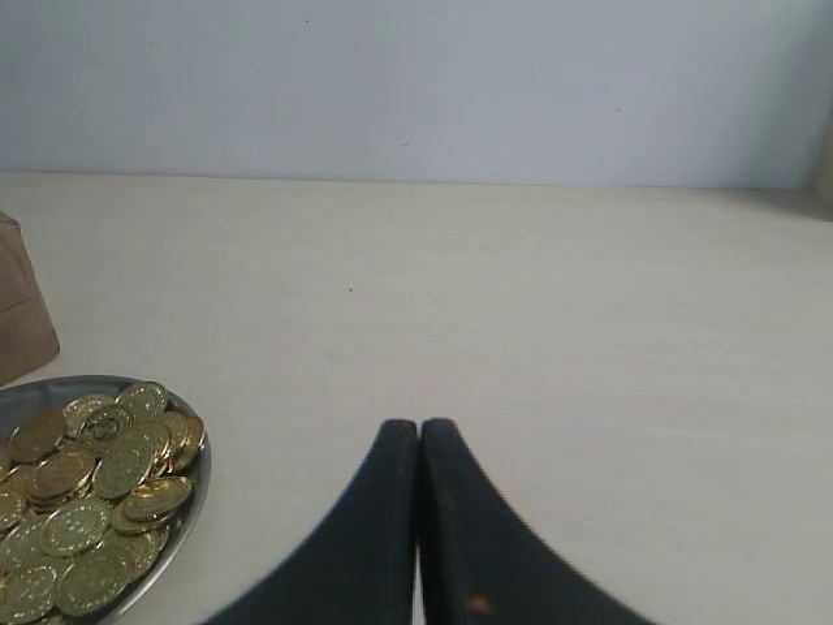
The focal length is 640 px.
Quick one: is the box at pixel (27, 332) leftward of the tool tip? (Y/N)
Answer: Y
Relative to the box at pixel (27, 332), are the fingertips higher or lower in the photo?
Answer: lower
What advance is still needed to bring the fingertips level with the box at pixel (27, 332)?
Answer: approximately 11.4 inches
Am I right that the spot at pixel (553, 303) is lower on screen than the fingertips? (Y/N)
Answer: N
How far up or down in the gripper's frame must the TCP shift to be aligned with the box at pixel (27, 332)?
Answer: 4.1 inches down
